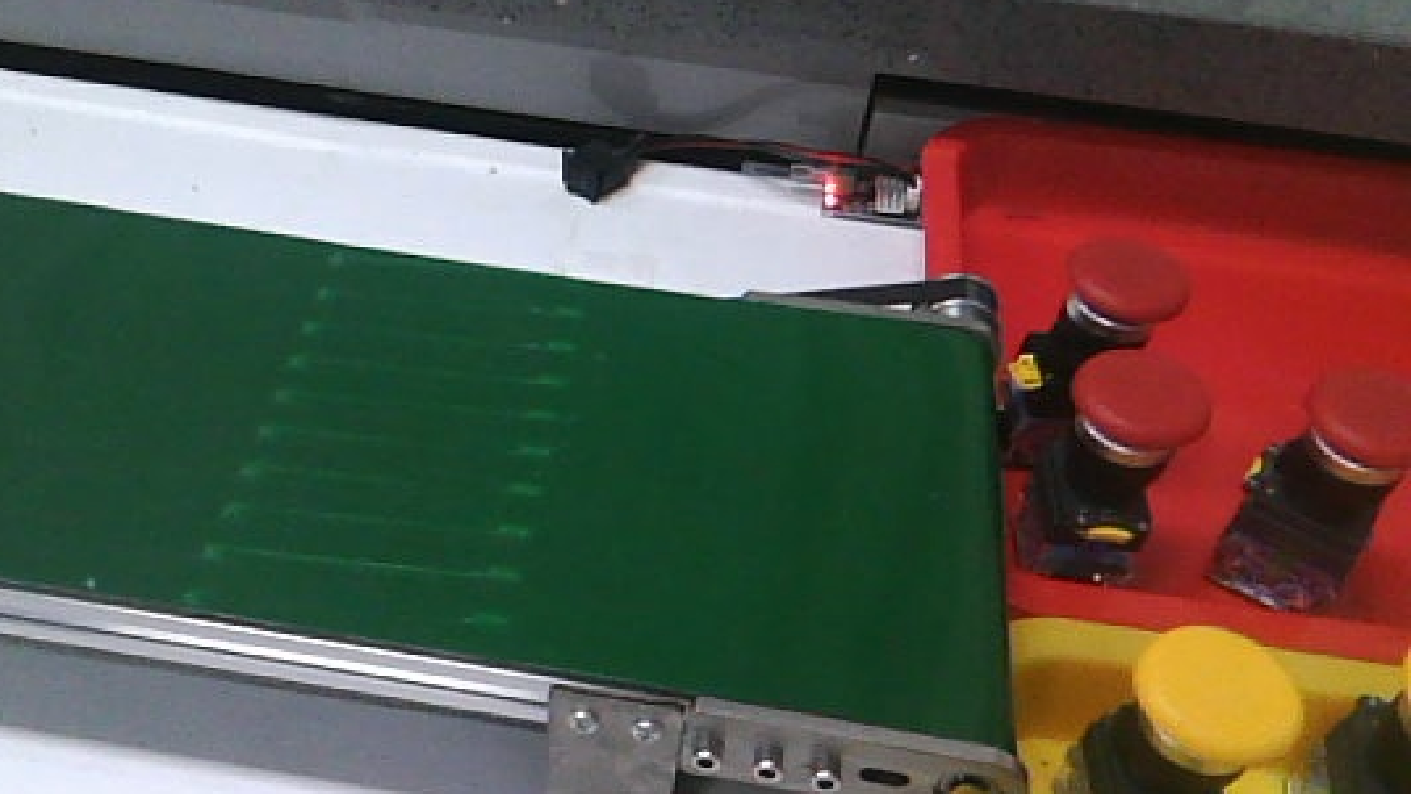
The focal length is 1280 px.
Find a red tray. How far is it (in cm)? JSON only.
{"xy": [1291, 240], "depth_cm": 52.8}
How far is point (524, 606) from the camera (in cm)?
32.3
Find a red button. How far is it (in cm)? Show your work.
Position in the image: (1128, 280)
Edges: (1073, 282), (1188, 282)
Span in the image = 1188 - 1073 = 115 px
Actual span: about 3.5 cm
Depth = focal length * actual span / span in the image = 1280 * 3.5 / 115 = 39.0 cm
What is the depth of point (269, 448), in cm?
35.5
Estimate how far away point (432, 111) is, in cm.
57.6
